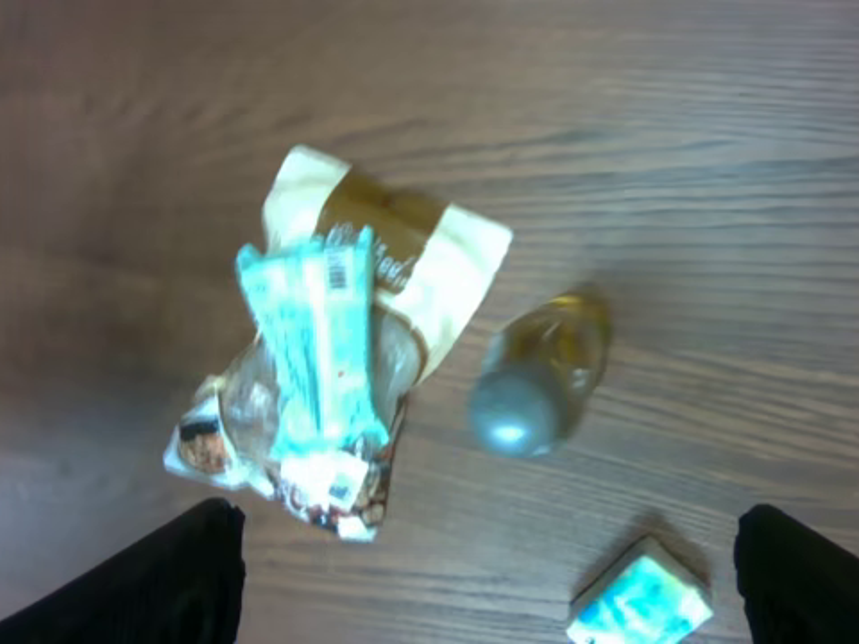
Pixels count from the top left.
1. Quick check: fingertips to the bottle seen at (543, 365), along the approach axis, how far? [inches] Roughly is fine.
4
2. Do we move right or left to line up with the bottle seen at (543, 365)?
right
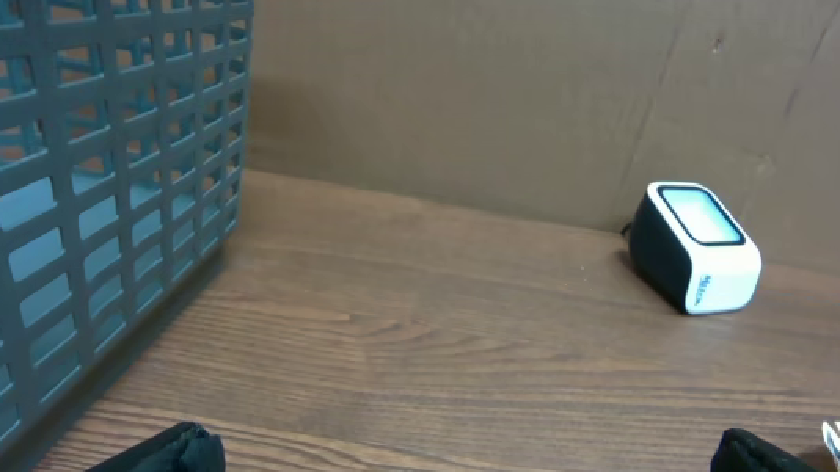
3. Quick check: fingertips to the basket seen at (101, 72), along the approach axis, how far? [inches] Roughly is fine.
6
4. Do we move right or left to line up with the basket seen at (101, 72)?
left
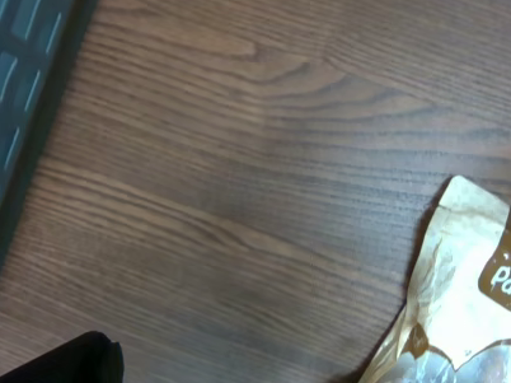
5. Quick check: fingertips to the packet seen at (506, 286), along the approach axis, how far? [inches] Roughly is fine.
6
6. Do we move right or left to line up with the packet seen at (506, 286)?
right
